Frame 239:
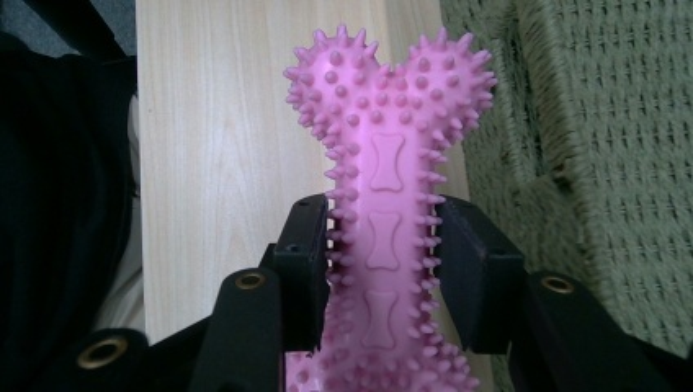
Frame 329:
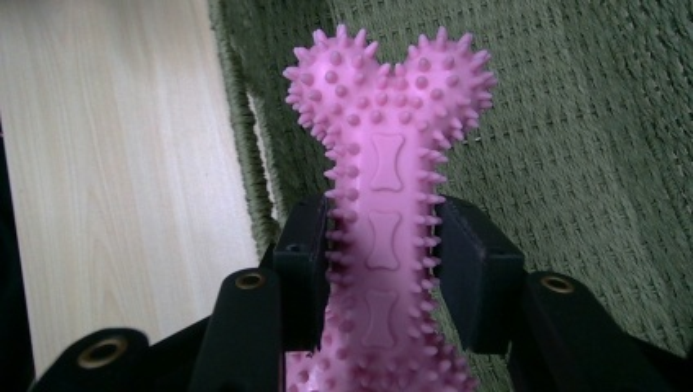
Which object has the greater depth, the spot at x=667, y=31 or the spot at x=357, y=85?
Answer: the spot at x=667, y=31
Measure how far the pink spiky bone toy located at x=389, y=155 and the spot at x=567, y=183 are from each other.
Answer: about 22.5 centimetres
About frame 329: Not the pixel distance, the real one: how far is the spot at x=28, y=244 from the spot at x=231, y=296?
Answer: about 33.7 centimetres
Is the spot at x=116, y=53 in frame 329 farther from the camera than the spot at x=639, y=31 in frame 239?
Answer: yes
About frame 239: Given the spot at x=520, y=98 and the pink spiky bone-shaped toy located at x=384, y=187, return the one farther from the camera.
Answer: the spot at x=520, y=98
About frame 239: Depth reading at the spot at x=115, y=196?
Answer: about 33.3 centimetres
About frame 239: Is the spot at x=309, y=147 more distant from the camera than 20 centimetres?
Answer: yes
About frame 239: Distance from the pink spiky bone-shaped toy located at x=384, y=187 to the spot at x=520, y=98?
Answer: about 22.0 centimetres
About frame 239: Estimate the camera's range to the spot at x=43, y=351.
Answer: about 30.0 centimetres
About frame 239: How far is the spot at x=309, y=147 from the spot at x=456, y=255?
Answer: about 19.6 centimetres
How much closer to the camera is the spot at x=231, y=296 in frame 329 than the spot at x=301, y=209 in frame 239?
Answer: 2.8 centimetres
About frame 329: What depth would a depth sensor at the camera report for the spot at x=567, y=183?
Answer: about 25.0 centimetres
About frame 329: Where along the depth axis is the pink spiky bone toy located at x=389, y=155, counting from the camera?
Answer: about 8.0 centimetres
